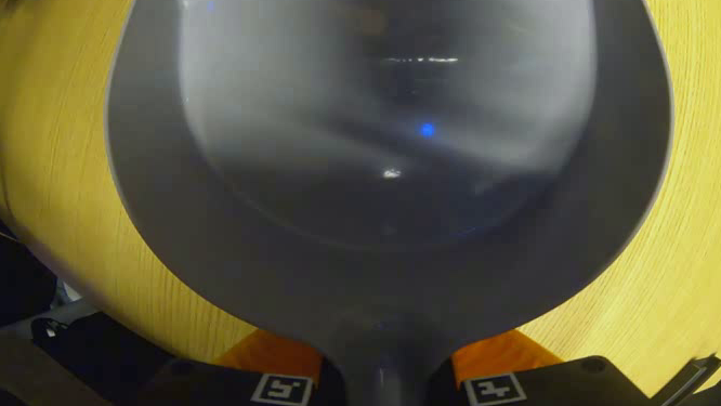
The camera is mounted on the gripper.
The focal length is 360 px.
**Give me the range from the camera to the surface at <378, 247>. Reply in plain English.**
Somewhere near 14.3 cm.

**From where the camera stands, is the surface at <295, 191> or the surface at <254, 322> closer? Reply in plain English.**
Going with the surface at <254, 322>.

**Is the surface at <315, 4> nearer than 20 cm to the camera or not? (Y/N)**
Y

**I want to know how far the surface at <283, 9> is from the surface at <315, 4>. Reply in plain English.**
I'd say 1.4 cm.

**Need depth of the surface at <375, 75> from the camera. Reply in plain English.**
About 12.5 cm.

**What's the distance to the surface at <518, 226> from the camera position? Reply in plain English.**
The surface at <518, 226> sits about 13.0 cm away.

